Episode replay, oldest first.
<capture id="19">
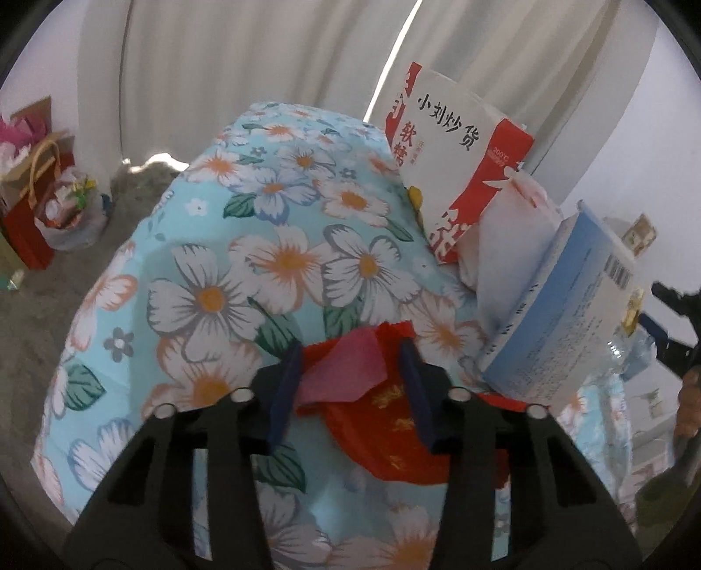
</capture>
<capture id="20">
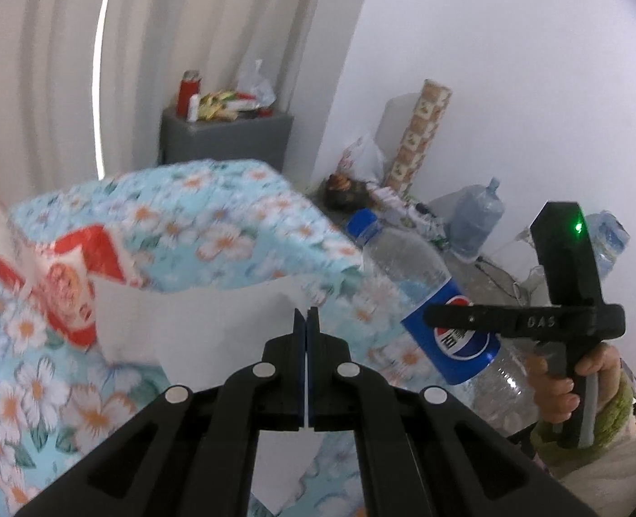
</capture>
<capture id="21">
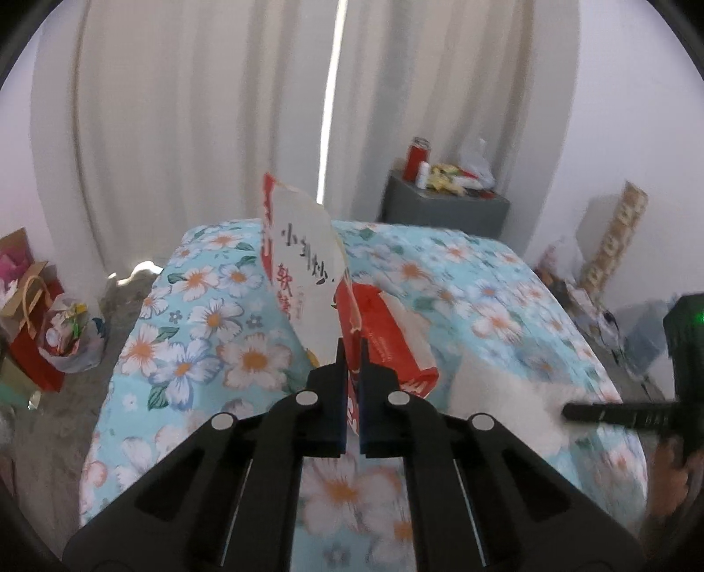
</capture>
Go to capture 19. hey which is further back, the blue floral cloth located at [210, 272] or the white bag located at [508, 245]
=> white bag
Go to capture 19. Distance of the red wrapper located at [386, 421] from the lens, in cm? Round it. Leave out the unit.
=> 11
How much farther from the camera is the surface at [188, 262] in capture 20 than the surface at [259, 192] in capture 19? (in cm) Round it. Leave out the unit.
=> 10
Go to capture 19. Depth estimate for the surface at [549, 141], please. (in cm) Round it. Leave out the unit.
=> 106
